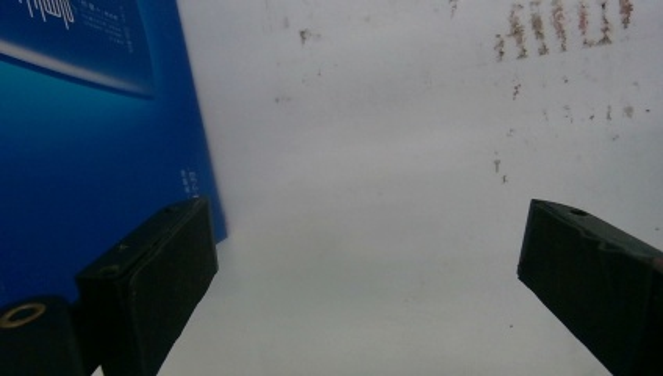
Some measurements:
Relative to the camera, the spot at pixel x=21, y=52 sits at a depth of 115 mm.
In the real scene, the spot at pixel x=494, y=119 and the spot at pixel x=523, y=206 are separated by 57 mm, point to point.
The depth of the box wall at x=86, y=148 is 137 mm.
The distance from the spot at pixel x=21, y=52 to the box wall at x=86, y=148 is 37 mm.
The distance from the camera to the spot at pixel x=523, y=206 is 211 mm.
